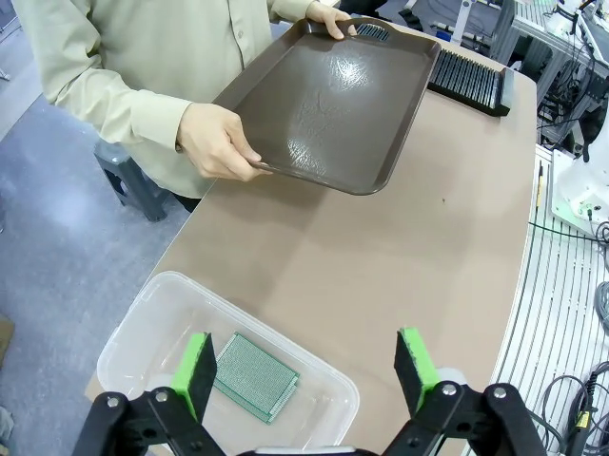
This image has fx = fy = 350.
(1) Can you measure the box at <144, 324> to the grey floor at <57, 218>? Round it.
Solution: around 169cm
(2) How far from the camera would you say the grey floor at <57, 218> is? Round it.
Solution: around 163cm
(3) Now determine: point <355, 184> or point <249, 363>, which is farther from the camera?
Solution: point <249, 363>
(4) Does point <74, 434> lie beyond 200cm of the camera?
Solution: no
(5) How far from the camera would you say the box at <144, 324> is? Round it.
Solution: around 46cm
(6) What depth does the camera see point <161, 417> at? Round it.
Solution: around 8cm
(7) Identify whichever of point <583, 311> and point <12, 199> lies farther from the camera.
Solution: point <12, 199>
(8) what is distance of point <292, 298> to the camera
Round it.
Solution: around 54cm
